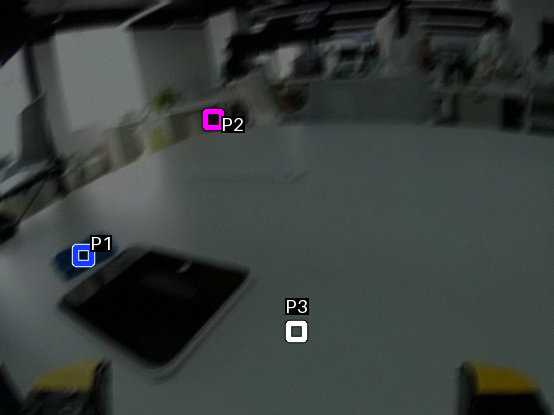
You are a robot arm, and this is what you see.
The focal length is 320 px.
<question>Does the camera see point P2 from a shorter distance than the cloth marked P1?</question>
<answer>no</answer>
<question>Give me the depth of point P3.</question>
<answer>0.9 ft</answer>
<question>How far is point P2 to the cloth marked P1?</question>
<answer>11.5 ft</answer>
